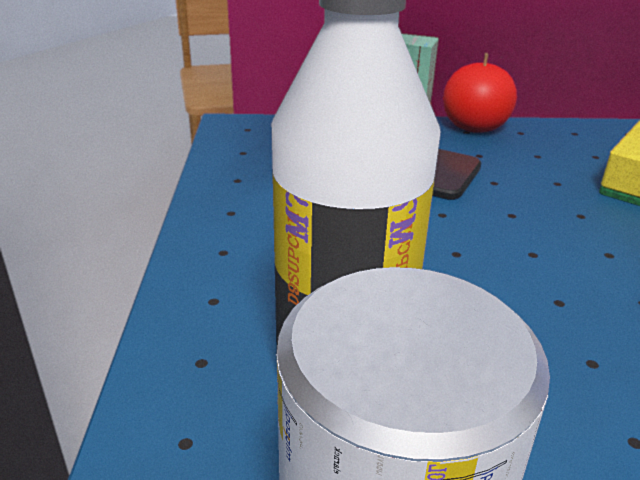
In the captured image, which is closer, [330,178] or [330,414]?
[330,414]

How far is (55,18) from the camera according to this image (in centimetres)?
392.1

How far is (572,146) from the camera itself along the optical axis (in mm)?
553

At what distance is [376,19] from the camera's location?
0.687ft

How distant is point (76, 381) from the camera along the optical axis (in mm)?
1567

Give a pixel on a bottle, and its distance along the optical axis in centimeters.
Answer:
[351, 155], 21.5 centimeters

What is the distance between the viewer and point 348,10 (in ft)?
0.68

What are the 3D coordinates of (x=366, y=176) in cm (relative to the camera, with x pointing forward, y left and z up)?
(21.9, -1.6, 2.2)

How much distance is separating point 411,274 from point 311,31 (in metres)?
0.76

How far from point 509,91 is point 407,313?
41.4cm

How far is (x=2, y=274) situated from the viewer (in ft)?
2.29

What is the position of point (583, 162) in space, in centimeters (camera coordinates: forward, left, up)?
(52.6, -22.0, 6.5)

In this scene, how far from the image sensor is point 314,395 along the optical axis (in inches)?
6.09

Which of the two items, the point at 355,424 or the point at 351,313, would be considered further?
the point at 351,313

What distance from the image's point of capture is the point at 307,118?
0.22m

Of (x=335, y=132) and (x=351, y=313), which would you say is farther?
(x=335, y=132)

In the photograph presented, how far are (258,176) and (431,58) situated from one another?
0.578 feet

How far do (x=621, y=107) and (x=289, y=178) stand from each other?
2.920ft
